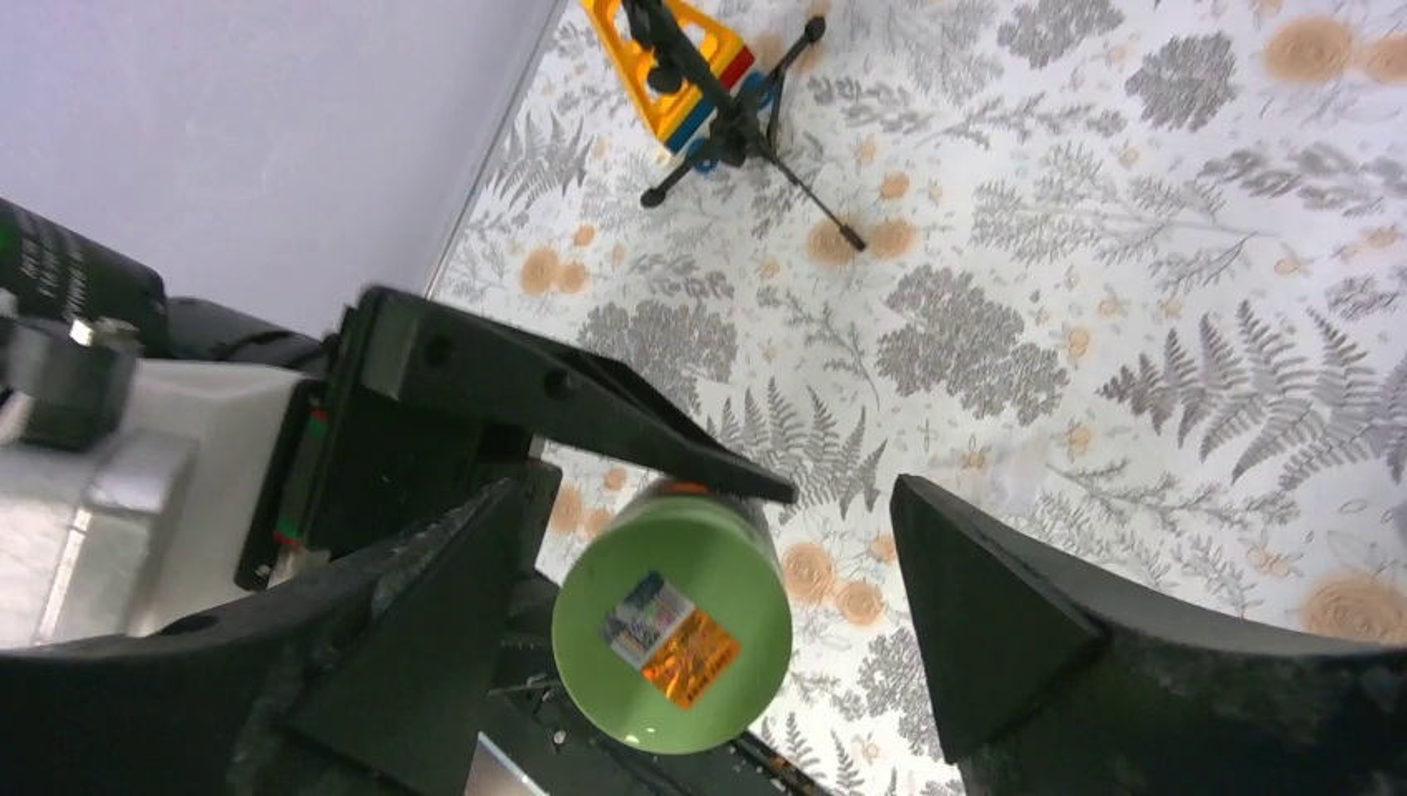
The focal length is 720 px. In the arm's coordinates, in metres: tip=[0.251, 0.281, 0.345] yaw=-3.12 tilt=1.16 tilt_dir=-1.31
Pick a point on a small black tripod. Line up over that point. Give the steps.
Small black tripod: at (735, 141)
Going straight down, the gripper lands at: (728, 498)
Offset right in the picture ≈ -0.131 m
Offset up in the picture ≈ 0.280 m
Picture right, in the arm's axes = (cos(yaw), sin(yaw)) = (cos(-3.12), sin(-3.12)) = (-1.000, -0.022)
Picture up, in the arm's axes = (-sin(yaw), cos(yaw)) = (0.022, -1.000)
Move = offset right * picture right + offset up * picture up = -0.131 * (-1.000, -0.022) + 0.280 * (0.022, -1.000) = (0.137, -0.277) m
Goal = tip + move = (0.251, 0.281) + (0.137, -0.277) = (0.388, 0.004) m
Length of the move = sqrt(0.137^2 + (-0.277)^2) = 0.309 m
Already lined up (within 0.02 m)? 0.309 >= 0.02, so no
